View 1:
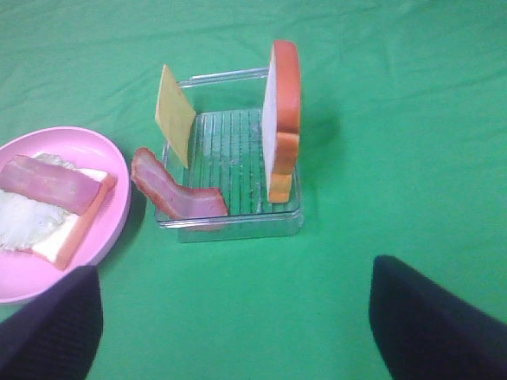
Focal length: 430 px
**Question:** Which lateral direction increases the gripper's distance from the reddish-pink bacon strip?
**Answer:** Right.

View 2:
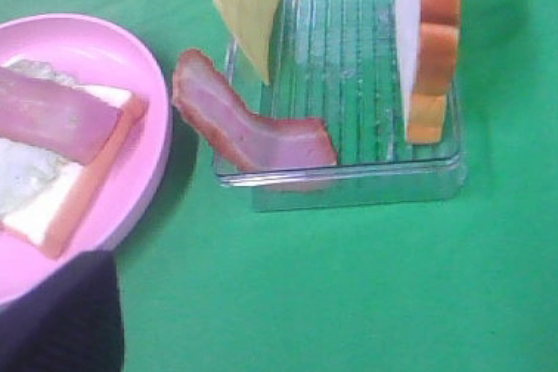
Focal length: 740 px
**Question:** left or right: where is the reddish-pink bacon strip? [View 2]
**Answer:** Left.

